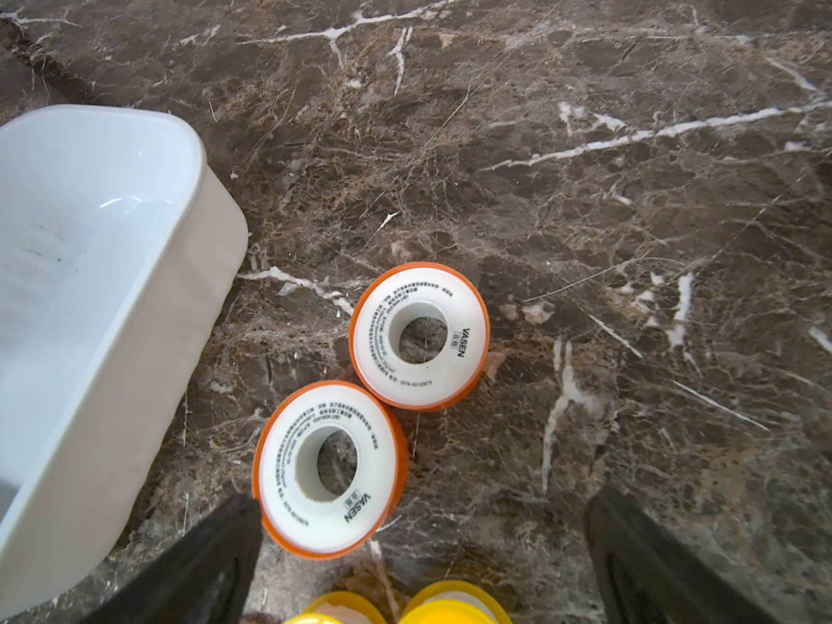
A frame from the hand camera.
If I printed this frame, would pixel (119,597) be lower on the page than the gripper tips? Yes
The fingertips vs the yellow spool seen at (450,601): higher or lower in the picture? Higher
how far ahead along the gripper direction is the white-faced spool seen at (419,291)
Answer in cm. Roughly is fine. 11 cm
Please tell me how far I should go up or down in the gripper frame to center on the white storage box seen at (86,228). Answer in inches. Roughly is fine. Up 1 in
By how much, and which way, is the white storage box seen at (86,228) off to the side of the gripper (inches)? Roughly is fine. Left 9 in
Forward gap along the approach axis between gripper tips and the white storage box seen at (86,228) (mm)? 181 mm
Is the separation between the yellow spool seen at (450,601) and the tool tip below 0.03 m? No
